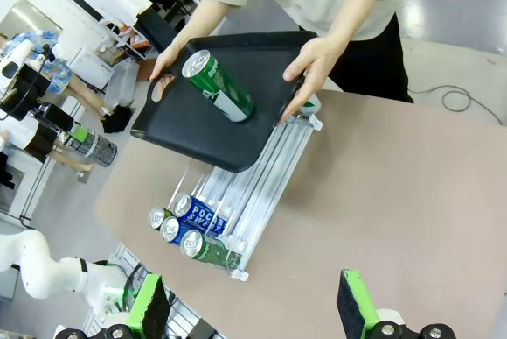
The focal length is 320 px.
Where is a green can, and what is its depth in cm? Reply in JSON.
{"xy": [203, 70], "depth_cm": 44.9}
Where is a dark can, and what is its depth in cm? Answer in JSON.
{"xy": [187, 208], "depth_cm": 60.3}
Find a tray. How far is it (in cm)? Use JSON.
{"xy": [182, 123], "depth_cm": 64.3}
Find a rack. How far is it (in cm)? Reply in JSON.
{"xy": [244, 197], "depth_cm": 71.6}
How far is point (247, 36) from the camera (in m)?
0.606
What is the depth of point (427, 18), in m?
1.674
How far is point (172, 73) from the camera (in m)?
0.724
